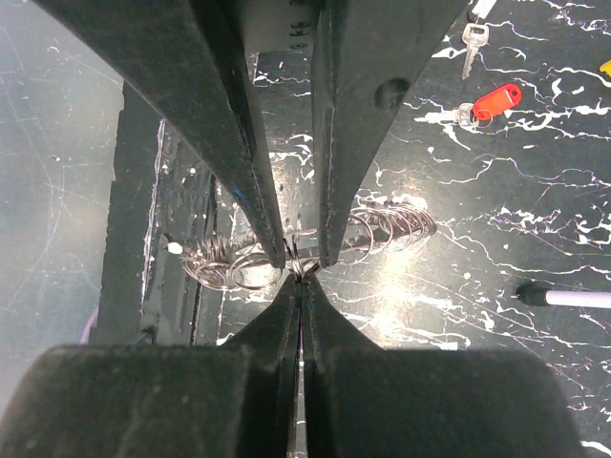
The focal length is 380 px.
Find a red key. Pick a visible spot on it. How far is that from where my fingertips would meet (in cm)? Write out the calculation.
Where the fingertips would meet: at (302, 282), depth ≈ 14.9 cm
Red key: at (503, 97), depth ≈ 36.9 cm
Ahead = object depth - fingertip depth = 36.9 - 14.9 = 22.0 cm
Right of the fingertips ≈ 19.8 cm
Down from the fingertips ≈ -15.4 cm
Total distance = √(ahead² + right² + down²) = √(22.0² + 19.8² + (-15.4)²) = 33.4 cm
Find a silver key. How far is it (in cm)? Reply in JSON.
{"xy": [475, 33], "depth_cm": 37.0}
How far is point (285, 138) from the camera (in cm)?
40.3
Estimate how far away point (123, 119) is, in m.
0.42
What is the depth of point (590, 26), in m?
0.36
